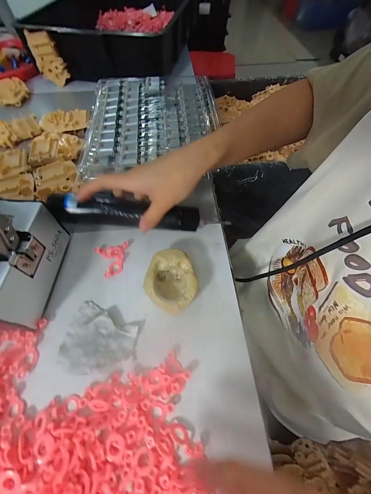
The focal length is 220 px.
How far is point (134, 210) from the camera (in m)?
0.275
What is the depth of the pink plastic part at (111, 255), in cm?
28.9
